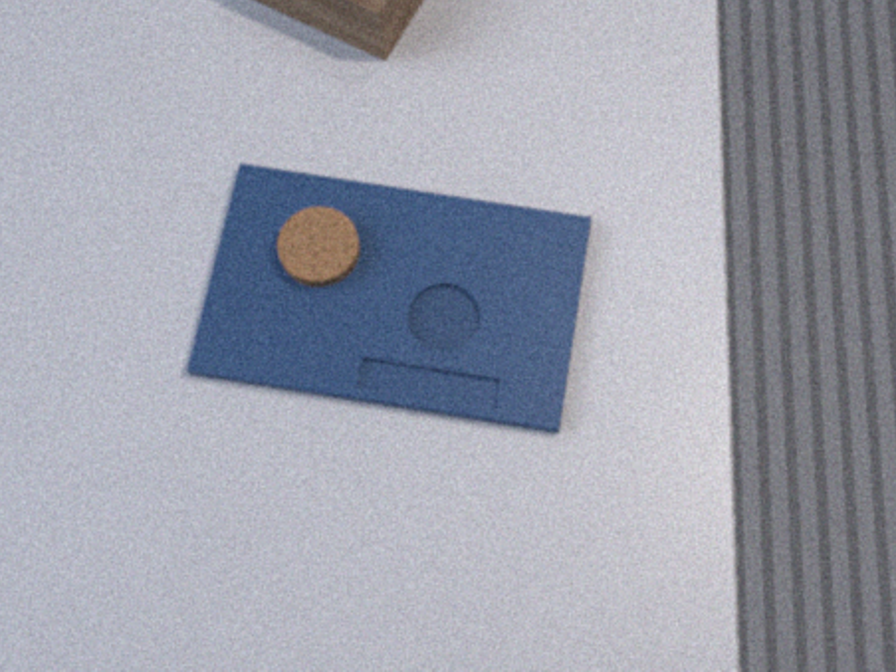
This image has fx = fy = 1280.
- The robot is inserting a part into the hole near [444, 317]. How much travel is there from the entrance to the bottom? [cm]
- 0.4 cm
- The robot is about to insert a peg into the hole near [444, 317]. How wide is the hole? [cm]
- 4.0 cm
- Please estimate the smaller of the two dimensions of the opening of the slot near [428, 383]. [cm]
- 1.7 cm
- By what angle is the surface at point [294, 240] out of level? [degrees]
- 0°
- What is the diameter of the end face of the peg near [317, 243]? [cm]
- 4.4 cm
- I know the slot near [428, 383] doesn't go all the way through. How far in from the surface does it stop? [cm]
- 0.3 cm
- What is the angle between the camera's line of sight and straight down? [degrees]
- 19°
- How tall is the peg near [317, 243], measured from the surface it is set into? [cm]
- 1.0 cm
